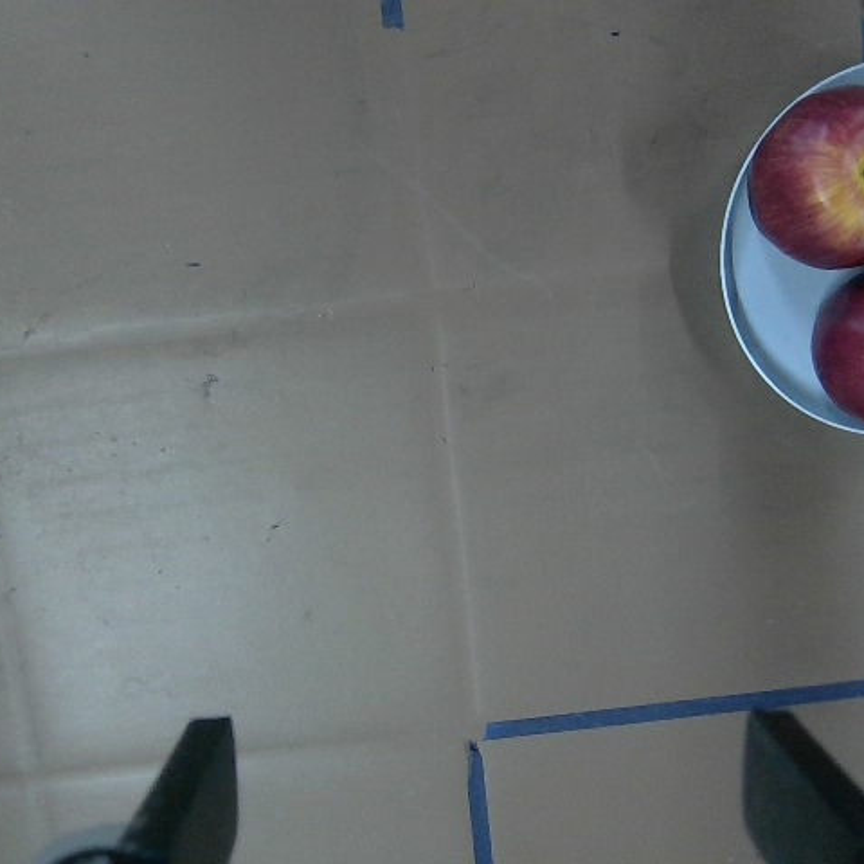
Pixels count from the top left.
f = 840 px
Is a left pan the correct fix for the apple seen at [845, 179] being off-centre? -> no
A stop to keep the apple from being shoved away by the gripper should go on which side of the apple, left or right, in the camera's view? -> right
If the plate seen at [773, 296] were pushed to the left in the image, would it end up nearer the photo's centre? -> yes
